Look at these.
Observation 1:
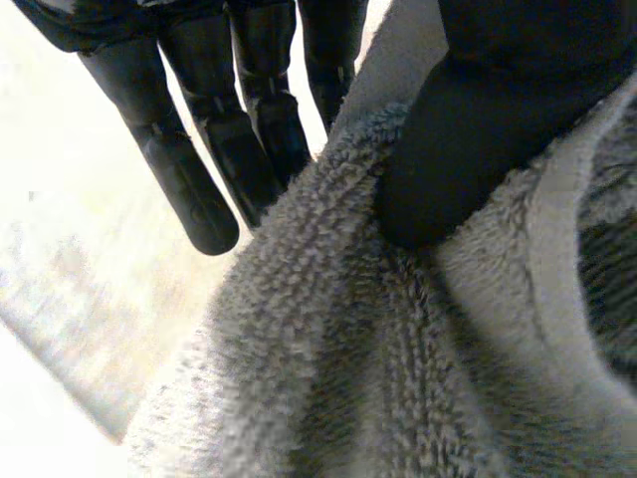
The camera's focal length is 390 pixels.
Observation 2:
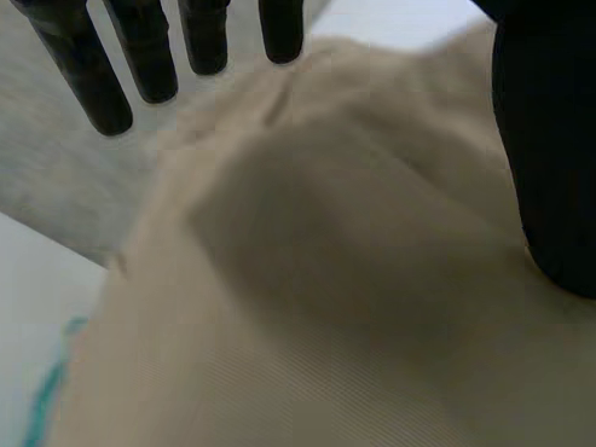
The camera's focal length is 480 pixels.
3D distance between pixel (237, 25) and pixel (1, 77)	24 cm
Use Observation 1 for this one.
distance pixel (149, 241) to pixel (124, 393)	20 cm
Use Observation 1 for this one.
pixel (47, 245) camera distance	48 cm
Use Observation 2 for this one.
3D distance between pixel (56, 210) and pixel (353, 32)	36 cm
